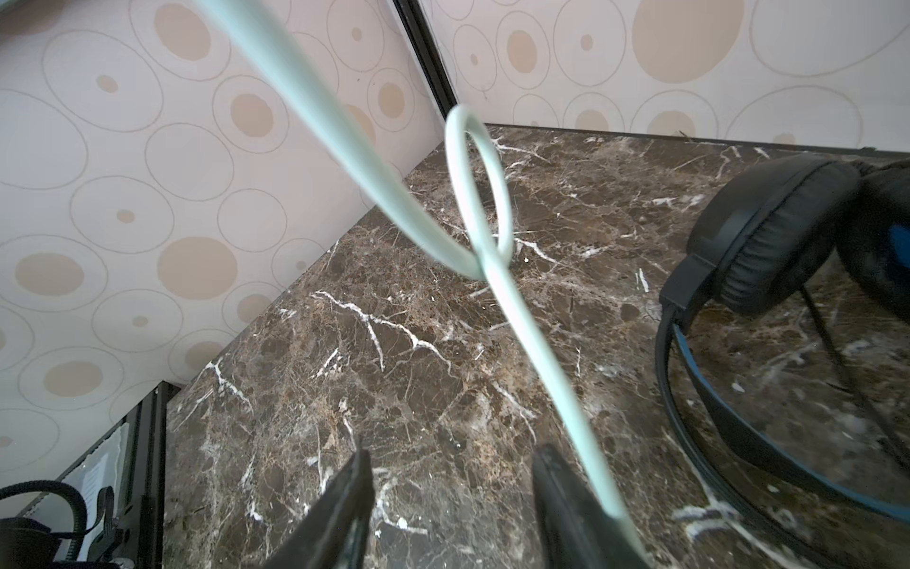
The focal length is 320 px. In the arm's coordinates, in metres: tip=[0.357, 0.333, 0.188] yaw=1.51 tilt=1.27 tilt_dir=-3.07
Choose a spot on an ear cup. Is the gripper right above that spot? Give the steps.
Ear cup: pixel (788, 245)
Going straight down, the gripper lands at: (558, 544)
Gap right in the image ≈ 0.169 m
Gap up in the image ≈ 0.105 m
Image right, in the arm's axes = (cos(yaw), sin(yaw)) = (cos(1.51), sin(1.51)) = (0.061, 0.998)
Image up, in the arm's axes = (-sin(yaw), cos(yaw)) = (-0.998, 0.061)
Move = gap right × image right + gap up × image up = 0.169 × (0.061, 0.998) + 0.105 × (-0.998, 0.061) = (-0.094, 0.175) m
Goal = tip + move = (0.357, 0.333) + (-0.094, 0.175) = (0.263, 0.508) m
Length of the move = √((-0.094)² + 0.175²) = 0.199 m
Lined up (within 0.02 m)? 0.199 ≥ 0.02, so no
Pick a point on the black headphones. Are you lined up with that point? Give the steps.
Black headphones: pixel (807, 204)
Going straight down, the gripper lands at: (558, 544)
Gap right in the image ≈ 0.183 m
Gap up in the image ≈ 0.118 m
Image right, in the arm's axes = (cos(yaw), sin(yaw)) = (cos(1.51), sin(1.51)) = (0.061, 0.998)
Image up, in the arm's axes = (-sin(yaw), cos(yaw)) = (-0.998, 0.061)
Move = gap right × image right + gap up × image up = 0.183 × (0.061, 0.998) + 0.118 × (-0.998, 0.061) = (-0.107, 0.190) m
Goal = tip + move = (0.357, 0.333) + (-0.107, 0.190) = (0.250, 0.523) m
Length of the move = √((-0.107)² + 0.190²) = 0.218 m
Lined up (within 0.02 m)? 0.218 ≥ 0.02, so no
